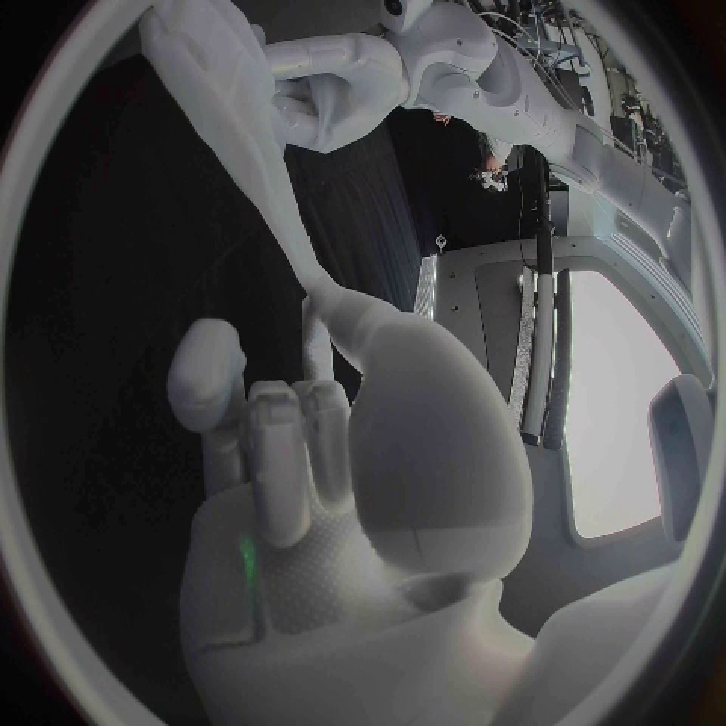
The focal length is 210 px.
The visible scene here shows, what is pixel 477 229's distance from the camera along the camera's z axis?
213.3 centimetres

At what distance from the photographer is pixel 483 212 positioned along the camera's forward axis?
6.452ft

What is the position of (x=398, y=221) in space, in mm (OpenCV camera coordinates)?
(423, -1158, 1882)

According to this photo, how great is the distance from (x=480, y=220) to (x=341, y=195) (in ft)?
6.59

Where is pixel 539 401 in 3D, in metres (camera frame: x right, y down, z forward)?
(0.406, 0.070, 0.345)

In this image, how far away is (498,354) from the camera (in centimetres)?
145.6

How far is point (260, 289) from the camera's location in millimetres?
637

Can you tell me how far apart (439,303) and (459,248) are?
0.91 meters

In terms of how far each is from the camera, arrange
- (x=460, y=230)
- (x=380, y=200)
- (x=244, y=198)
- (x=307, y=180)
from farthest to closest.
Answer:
1. (x=460, y=230)
2. (x=380, y=200)
3. (x=307, y=180)
4. (x=244, y=198)

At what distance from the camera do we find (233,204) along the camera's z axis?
50.9 cm

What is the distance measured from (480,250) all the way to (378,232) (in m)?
1.58

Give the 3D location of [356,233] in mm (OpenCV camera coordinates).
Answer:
(-7, -671, 1228)

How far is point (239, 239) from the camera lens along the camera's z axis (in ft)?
1.80

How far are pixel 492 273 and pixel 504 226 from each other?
658 mm

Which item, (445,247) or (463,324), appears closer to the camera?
(463,324)

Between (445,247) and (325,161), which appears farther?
(445,247)

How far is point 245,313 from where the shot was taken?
0.59 m

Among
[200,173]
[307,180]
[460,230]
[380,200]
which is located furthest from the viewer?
[460,230]

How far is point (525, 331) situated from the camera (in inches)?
15.53

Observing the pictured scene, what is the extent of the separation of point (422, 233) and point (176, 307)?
2.75m

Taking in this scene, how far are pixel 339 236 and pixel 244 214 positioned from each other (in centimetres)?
62.4

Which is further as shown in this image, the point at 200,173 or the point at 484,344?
the point at 484,344

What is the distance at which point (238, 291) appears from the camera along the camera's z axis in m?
0.56
